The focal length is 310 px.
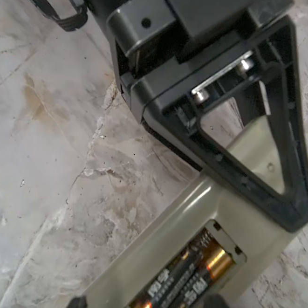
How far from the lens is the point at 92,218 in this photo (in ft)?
0.903

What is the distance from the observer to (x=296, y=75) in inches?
4.97

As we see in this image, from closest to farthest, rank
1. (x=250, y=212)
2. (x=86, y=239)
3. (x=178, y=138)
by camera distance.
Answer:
(x=178, y=138), (x=250, y=212), (x=86, y=239)

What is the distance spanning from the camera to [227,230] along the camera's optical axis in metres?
0.140

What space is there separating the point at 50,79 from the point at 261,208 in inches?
9.31

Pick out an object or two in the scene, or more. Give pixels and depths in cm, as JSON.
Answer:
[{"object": "remote control", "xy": [190, 205], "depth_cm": 14.0}]

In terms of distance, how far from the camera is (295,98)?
0.129 metres

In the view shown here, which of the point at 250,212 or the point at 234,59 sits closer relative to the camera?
the point at 234,59

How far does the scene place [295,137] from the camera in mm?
134

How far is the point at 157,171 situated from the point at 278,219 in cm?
18.4

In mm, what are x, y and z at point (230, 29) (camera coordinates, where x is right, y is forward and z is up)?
(29, 117, 44)

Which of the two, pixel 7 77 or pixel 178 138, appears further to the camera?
pixel 7 77

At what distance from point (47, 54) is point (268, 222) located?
0.838 ft

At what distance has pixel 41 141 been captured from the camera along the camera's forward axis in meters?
0.278

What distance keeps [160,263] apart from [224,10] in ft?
0.320

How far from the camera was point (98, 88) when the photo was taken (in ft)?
1.031

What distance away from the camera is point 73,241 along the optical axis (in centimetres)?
26.3

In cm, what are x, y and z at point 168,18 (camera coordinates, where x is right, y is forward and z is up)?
(0.4, 9.7, 4.0)
